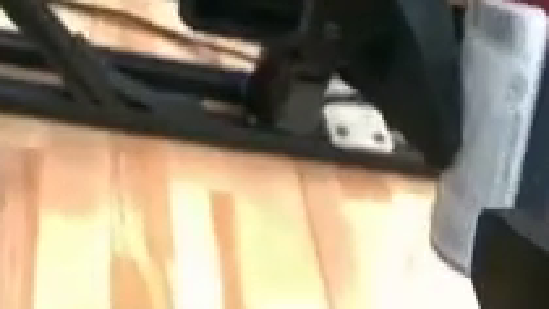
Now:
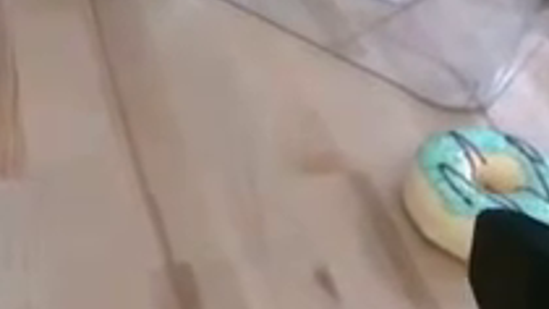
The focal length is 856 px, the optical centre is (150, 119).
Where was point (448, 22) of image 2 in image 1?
out of view
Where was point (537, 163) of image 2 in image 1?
out of view
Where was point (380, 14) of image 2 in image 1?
out of view
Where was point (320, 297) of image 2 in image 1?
out of view
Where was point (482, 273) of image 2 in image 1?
on the gripper
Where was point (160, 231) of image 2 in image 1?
out of view
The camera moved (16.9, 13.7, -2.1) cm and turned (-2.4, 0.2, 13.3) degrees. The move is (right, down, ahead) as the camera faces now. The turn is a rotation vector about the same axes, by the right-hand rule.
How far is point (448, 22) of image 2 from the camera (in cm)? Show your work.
Same point in image 1: out of view, so can't triangulate
Depth ≈ 47.9 cm
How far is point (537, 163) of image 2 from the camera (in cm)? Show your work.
Same point in image 1: out of view, so can't triangulate
Depth ≈ 42.8 cm
